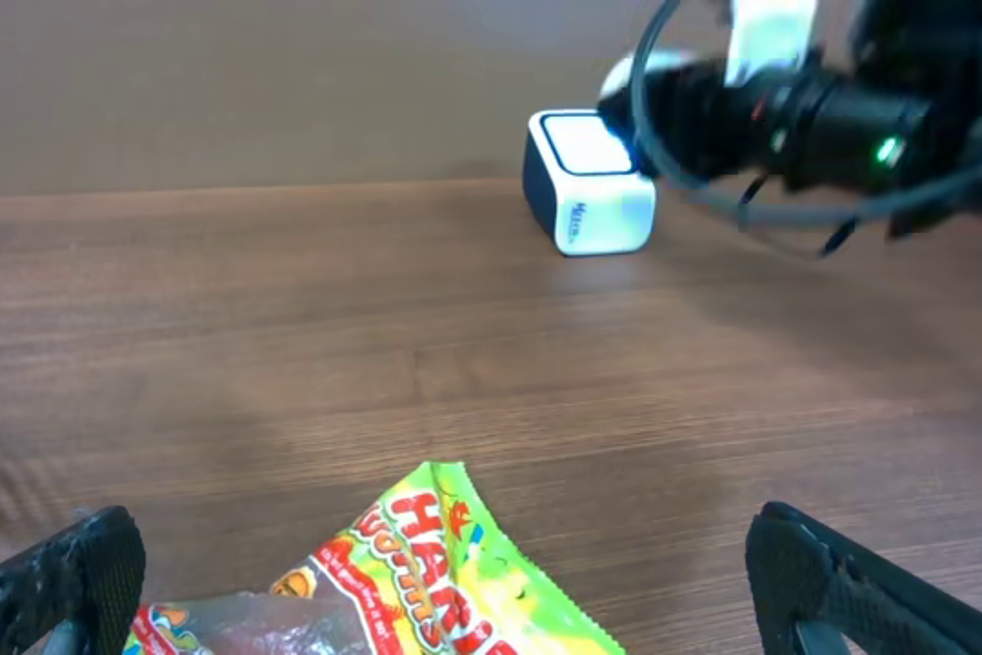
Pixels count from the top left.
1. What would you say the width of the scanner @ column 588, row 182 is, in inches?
4.5 inches
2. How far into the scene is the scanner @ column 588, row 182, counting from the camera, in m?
0.478 metres
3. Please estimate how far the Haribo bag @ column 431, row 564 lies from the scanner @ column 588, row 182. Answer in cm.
34.5 centimetres
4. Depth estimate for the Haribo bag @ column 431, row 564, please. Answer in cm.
23.3 centimetres
